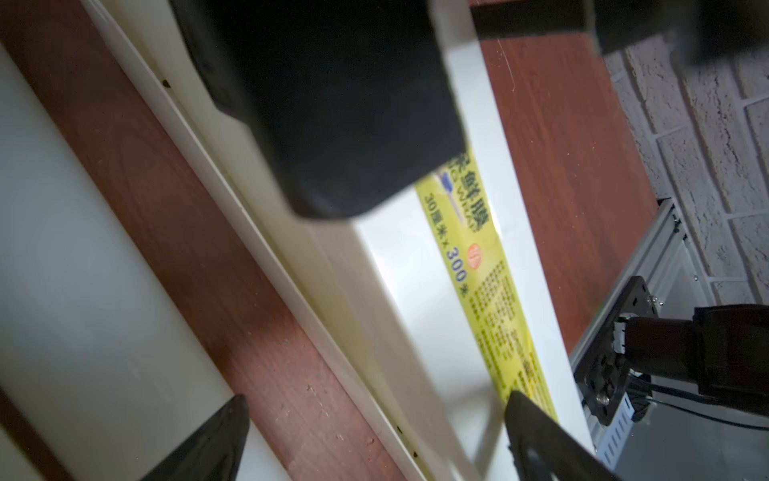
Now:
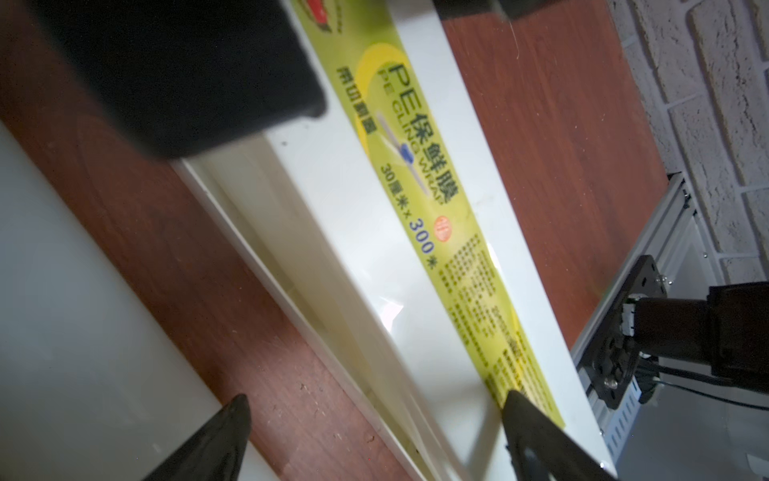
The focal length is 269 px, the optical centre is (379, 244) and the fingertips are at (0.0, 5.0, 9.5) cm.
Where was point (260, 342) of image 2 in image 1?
[271, 343]
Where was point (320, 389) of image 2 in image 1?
[325, 391]
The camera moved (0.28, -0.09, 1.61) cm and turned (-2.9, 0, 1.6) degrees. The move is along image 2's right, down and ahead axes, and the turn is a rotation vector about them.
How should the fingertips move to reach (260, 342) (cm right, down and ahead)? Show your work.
Same point in image 1: (271, 343)
Lens distortion: small
Without the rotation = (271, 343) rotated by (2.9, 0, -1.6) degrees = (275, 331)
Parallax in x = 275 - 260 = 15 px
Pixels from centre = 275 - 379 = -104 px
Depth = (focal length * move right - pixels from centre * move ahead) / parallax = (269 * 0.28 - (-104) * 1.61) / 15 = (75.32 - (-167.44)) / 15 = 242.76 / 15 = 16.2 cm
Right of the camera: about -7.1 cm
Down from the camera: about 5.4 cm
Offset = (right, down, depth) - fingertips = (-7.1, 5.4, 16.2) - (0.0, 5.0, 9.5) = (-7.1, 0.4, 6.7) cm
Would closing now pinch that exact spot? no
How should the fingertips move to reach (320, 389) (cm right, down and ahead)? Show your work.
Same point in image 1: (325, 391)
Lens distortion: small
Without the rotation = (325, 391) rotated by (2.9, 0, -1.6) degrees = (330, 375)
Parallax in y = 375 - 389 = -14 px
Pixels from centre = 375 - 244 = 131 px
Depth = (focal length * move down - pixels from centre * move ahead) / parallax = (269 * (-0.09) - 131 * 1.61) / (-14) = (-24.21 - 210.91) / (-14) = -235.12 / (-14) = 16.8 cm
Right of the camera: about -3.7 cm
Down from the camera: about 8.4 cm
Offset = (right, down, depth) - fingertips = (-3.7, 8.4, 16.8) - (0.0, 5.0, 9.5) = (-3.7, 3.4, 7.3) cm
Would closing now pinch that exact spot? no
